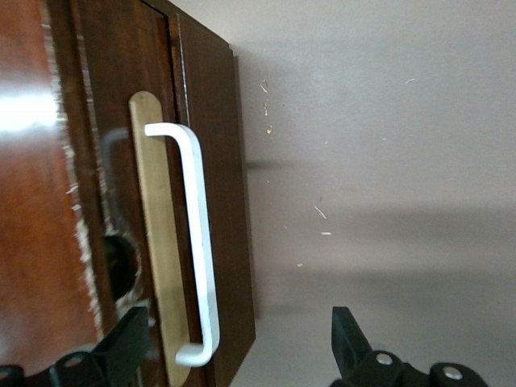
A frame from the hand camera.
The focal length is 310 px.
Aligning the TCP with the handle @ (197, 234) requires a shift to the left.
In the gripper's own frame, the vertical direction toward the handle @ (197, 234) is up.
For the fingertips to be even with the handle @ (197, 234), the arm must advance 3.0 centimeters.
